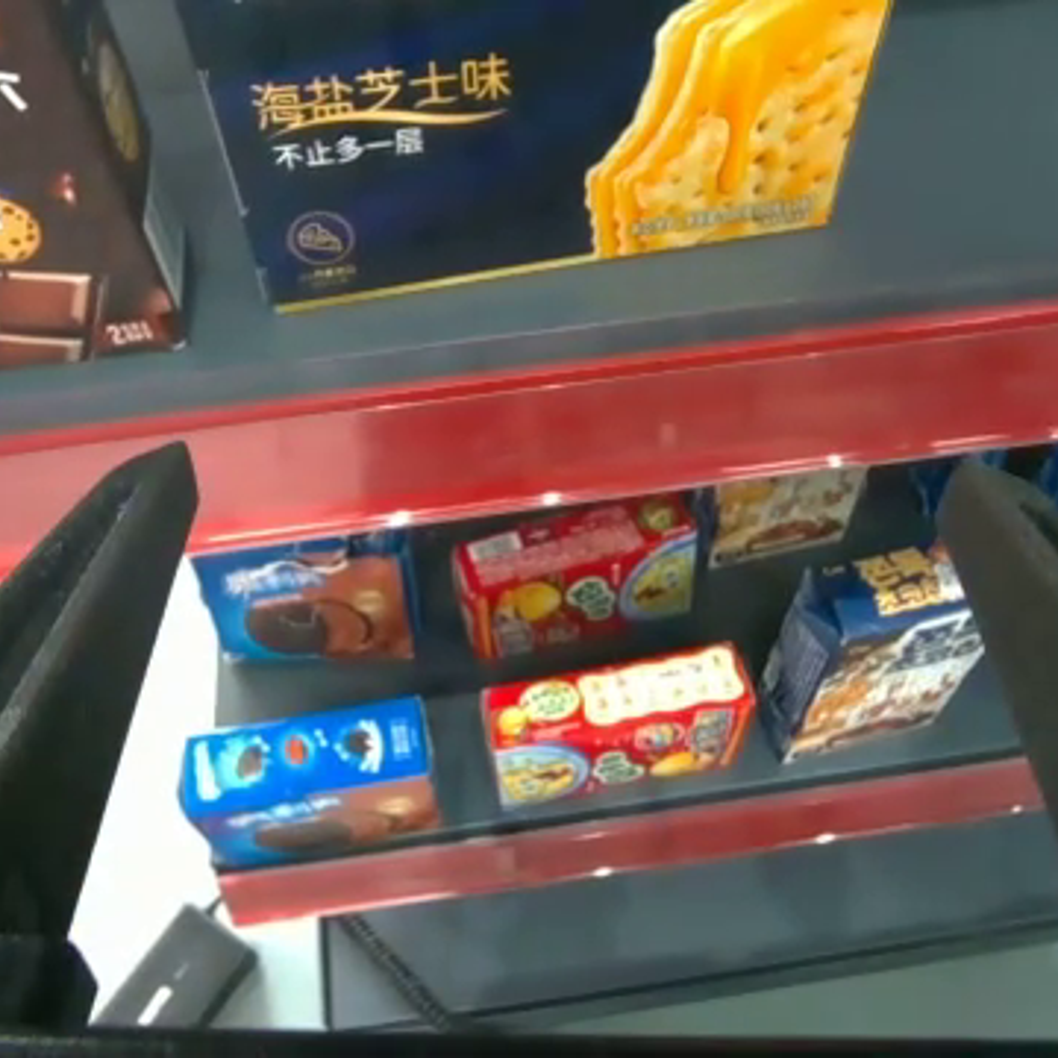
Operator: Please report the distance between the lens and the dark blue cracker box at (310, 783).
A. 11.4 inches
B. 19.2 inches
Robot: B. 19.2 inches
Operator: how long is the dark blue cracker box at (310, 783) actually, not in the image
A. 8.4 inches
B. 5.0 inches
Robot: B. 5.0 inches
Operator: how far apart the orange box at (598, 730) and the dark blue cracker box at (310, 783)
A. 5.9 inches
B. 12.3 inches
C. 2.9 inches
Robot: A. 5.9 inches
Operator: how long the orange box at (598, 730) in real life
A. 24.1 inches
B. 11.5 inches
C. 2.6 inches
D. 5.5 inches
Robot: D. 5.5 inches
